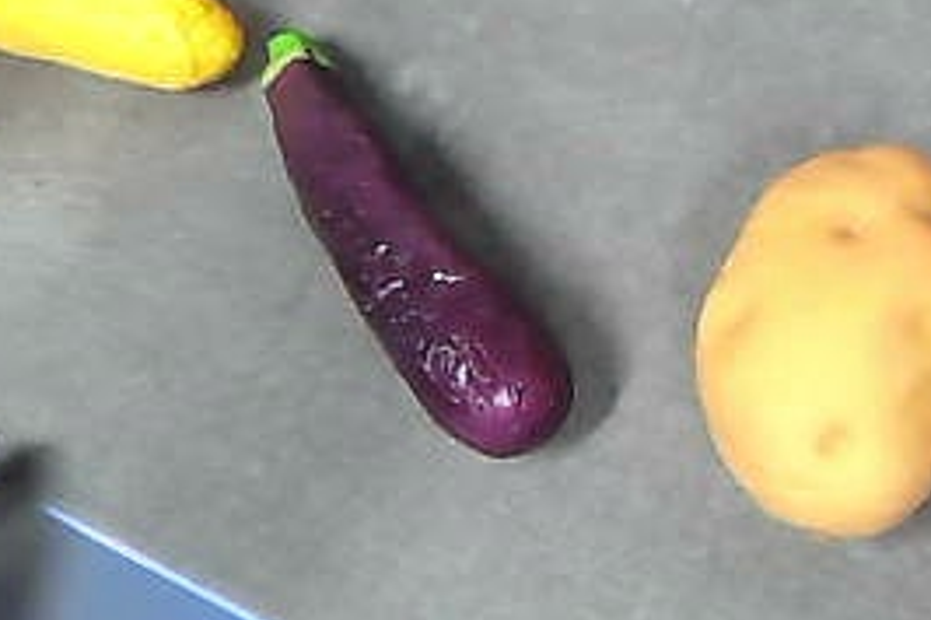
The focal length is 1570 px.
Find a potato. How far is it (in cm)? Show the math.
Location: (841, 324)
Opposite edges: (776, 514), (909, 152)
Size in pixels = √((909 − 776)² + (514 − 152)²) = 386 px
Actual size ≈ 8.8 cm
Distance = focal length × actual size ÷ size in pixels = 1570 × 8.8 ÷ 386 = 35.8 cm
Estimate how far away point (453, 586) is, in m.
0.410
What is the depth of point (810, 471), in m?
0.346
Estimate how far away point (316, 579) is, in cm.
42.3
